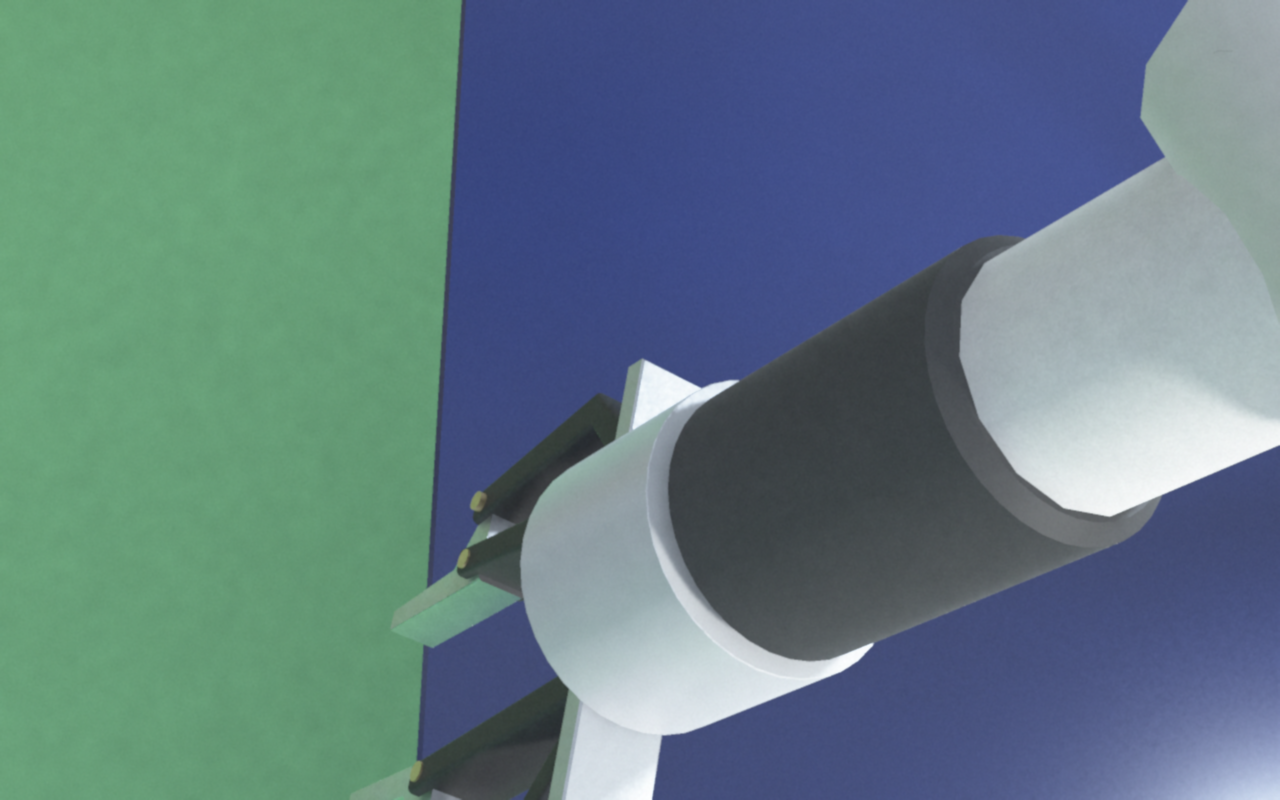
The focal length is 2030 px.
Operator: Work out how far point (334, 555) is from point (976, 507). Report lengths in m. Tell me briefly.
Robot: Estimated: 1.096 m.
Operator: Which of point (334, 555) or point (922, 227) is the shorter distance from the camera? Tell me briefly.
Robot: point (922, 227)
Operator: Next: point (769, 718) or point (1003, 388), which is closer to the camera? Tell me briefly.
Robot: Point (1003, 388), it seems.
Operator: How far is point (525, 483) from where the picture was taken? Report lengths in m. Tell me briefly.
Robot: The camera is 0.453 m from point (525, 483).
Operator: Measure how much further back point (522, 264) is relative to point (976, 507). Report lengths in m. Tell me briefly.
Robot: Around 0.438 m, I think.
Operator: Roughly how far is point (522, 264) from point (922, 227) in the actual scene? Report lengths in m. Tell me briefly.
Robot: My estimate is 0.149 m.
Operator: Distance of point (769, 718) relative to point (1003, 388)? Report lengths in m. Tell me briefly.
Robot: It's about 0.376 m.
